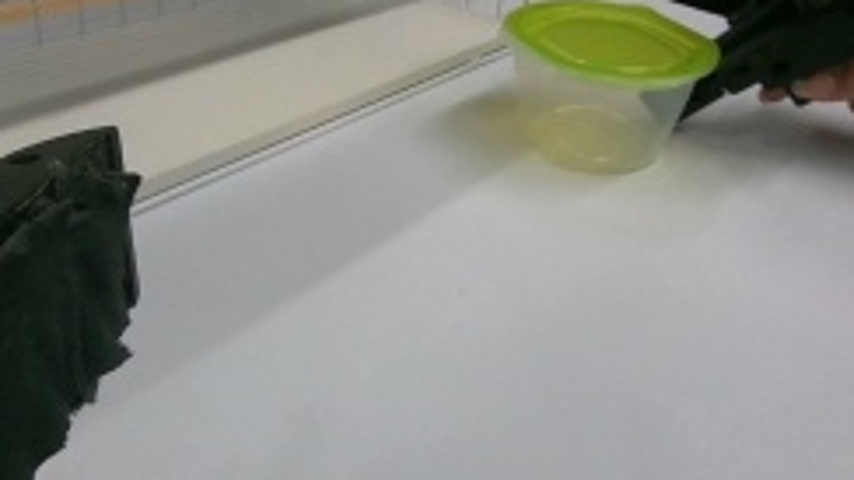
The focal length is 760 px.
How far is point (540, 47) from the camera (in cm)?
37.4
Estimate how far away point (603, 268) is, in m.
0.317
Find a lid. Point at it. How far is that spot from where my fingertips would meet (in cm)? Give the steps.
Where the fingertips would meet: at (499, 184), depth ≈ 11.4 cm
Lid: at (617, 43), depth ≈ 42.5 cm
Forward = object depth - fingertip depth = 42.5 - 11.4 = 31.1 cm
Right of the fingertips ≈ 9.3 cm
Down from the fingertips ≈ -5.8 cm
Distance = √(forward² + right² + down²) = √(31.1² + 9.3² + (-5.8)²) = 33.0 cm
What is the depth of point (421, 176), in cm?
36.7
